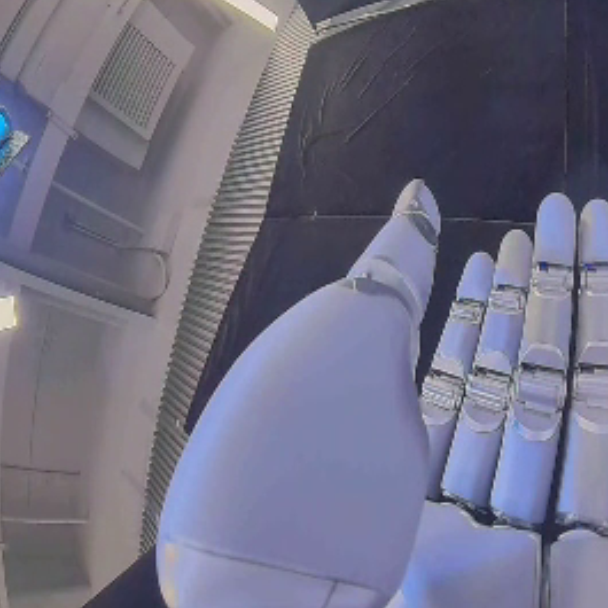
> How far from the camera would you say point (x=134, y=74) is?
59.7 inches.
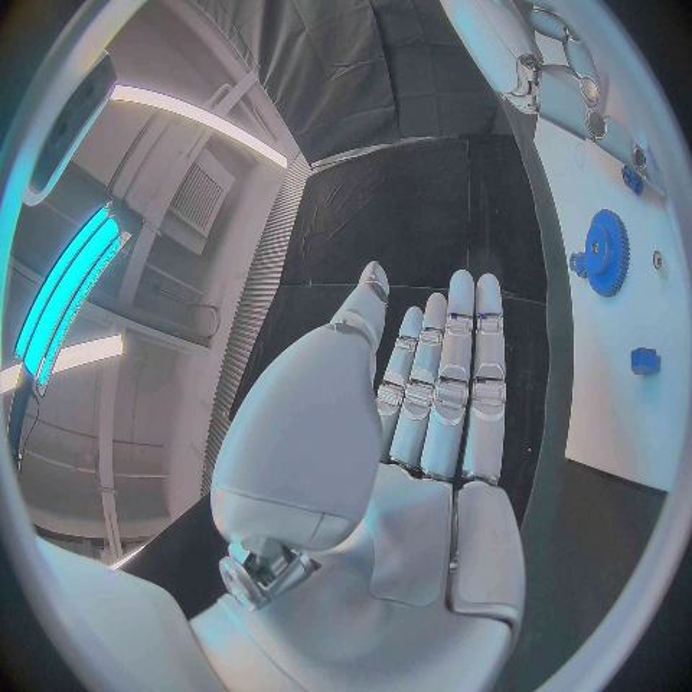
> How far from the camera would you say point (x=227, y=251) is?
57.9 inches.
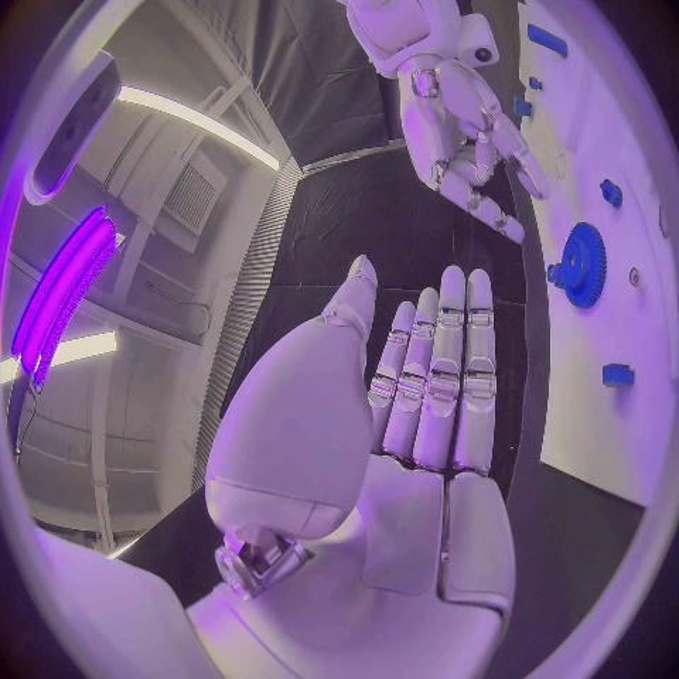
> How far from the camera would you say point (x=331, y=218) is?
38.9 inches.
